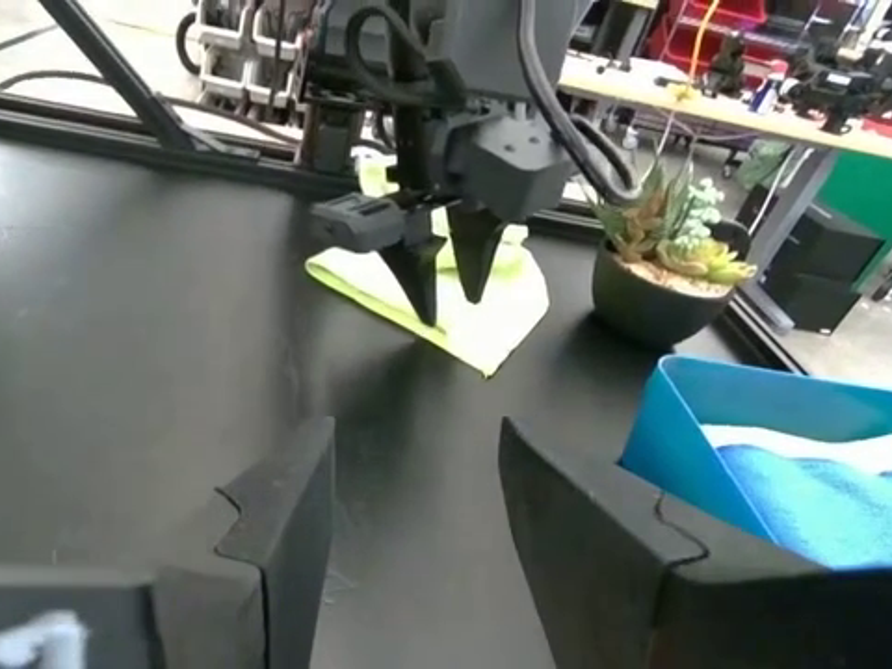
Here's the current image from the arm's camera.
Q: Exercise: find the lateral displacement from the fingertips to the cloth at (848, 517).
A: right by 21.0cm
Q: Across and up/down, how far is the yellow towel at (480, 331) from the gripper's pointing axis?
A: right by 7.5cm, down by 9.1cm
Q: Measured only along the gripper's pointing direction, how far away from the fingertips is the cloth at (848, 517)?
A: about 12.8cm
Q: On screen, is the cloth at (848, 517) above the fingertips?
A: no
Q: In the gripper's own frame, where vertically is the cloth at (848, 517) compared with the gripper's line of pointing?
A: down by 11.5cm
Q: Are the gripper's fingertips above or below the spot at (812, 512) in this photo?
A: above
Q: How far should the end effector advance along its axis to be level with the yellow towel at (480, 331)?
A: about 30.7cm
